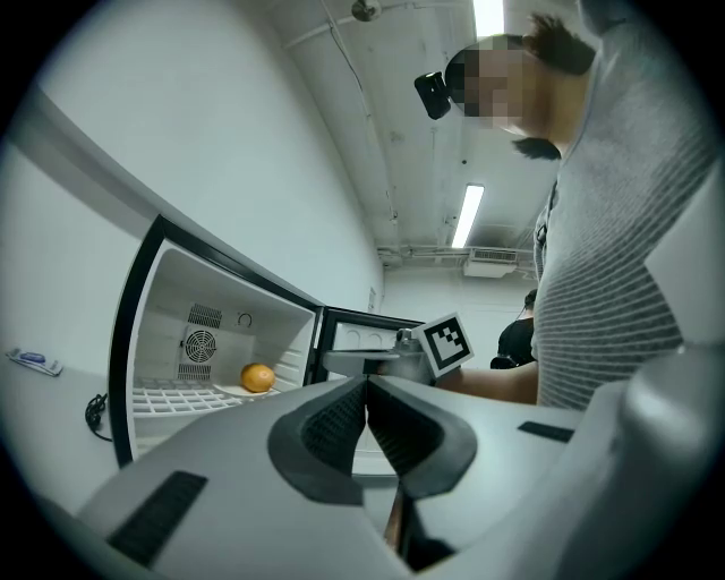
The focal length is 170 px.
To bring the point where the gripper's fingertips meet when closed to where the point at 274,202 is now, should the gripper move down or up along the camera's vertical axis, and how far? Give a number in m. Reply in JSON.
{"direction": "up", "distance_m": 0.631}

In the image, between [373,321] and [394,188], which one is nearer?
[373,321]

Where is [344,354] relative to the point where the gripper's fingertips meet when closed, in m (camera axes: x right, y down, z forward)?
(-0.032, 0.028, 0.095)

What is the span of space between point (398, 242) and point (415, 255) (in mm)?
702

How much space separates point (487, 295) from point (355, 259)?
123.69 inches

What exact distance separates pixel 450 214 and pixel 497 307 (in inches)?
93.44

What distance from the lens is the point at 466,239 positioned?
2.384 metres

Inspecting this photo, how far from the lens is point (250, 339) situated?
1.549 ft

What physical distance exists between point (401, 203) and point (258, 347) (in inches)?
108.90

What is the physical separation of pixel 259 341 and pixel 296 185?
1206mm

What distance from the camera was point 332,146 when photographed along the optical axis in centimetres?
157.7

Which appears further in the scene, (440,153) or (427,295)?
(427,295)

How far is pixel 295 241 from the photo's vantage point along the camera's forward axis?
1228 millimetres

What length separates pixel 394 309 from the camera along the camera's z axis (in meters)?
3.777

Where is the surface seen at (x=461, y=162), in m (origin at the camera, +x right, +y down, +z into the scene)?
(1.255, -1.635, 1.741)

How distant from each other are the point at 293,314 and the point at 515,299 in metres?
4.595

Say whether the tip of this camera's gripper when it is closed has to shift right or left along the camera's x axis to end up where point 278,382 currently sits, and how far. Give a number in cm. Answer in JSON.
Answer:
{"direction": "left", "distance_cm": 25.0}

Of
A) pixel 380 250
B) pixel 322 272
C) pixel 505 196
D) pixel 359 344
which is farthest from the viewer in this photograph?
pixel 380 250

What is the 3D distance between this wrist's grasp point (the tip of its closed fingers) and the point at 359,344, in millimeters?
352

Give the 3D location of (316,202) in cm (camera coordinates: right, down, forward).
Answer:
(-43.8, -79.5, 144.1)

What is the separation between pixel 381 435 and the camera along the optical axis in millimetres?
84

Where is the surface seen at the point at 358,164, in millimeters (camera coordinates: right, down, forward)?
(-74, -1563, 1878)

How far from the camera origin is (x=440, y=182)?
2087 mm

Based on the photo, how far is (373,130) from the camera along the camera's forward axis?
130.0cm

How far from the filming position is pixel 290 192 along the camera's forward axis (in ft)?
3.668

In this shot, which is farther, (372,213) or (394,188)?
(372,213)

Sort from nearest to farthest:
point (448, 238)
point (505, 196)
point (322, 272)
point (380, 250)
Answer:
point (322, 272) → point (505, 196) → point (448, 238) → point (380, 250)
